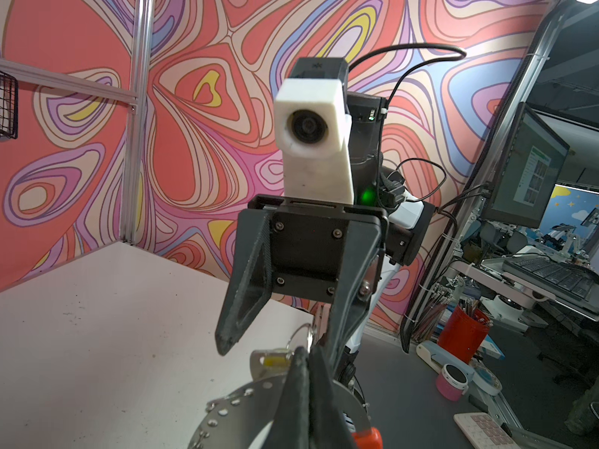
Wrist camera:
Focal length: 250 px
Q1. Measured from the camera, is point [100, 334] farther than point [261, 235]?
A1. Yes.

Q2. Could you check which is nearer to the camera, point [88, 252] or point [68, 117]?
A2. Point [68, 117].

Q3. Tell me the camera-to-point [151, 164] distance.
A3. 85.6 cm.

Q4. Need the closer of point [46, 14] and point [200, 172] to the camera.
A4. Point [46, 14].

